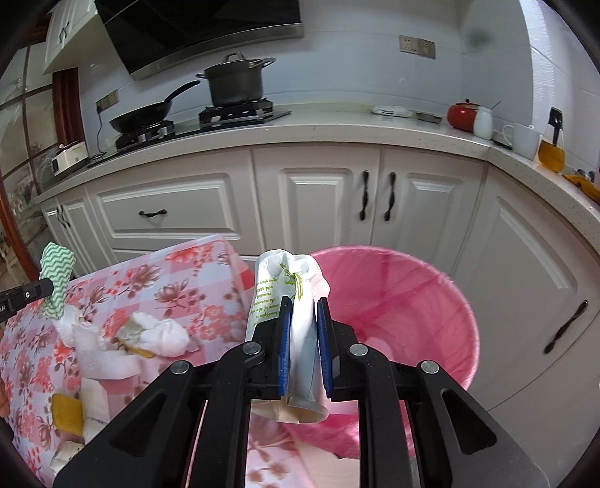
### Let me know the depth of the spot at [150, 100].
a) 87.9 centimetres
b) 48.9 centimetres
a) 87.9 centimetres

### Give me the depth of the spot at [193, 111].
a) 93.8 centimetres
b) 148.7 centimetres
c) 235.7 centimetres
a) 93.8 centimetres

### How much farther from the camera is the spot at [288, 86] than the spot at [193, 197]?
a) 40.1 centimetres
b) 26.7 centimetres
b) 26.7 centimetres

